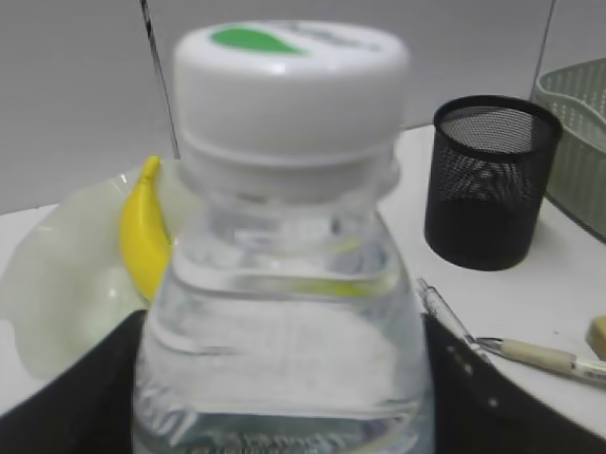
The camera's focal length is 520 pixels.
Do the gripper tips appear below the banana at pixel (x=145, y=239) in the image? yes
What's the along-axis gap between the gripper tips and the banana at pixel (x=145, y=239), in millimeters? roughly 244 millimeters
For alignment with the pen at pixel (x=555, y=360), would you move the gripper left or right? right
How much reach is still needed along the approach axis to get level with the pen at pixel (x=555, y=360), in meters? roughly 0.154 meters
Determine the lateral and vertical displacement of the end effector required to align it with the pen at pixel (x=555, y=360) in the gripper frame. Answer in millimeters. 163 millimeters right, then 115 millimeters down
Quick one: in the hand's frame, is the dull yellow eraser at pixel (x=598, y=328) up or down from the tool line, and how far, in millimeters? 102 millimeters down
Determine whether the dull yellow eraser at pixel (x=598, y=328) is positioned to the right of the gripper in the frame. yes
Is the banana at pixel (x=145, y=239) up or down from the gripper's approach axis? down
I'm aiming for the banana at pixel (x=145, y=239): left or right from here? left
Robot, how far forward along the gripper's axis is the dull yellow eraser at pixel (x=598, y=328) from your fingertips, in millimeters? roughly 166 millimeters
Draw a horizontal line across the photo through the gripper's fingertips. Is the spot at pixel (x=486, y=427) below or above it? below
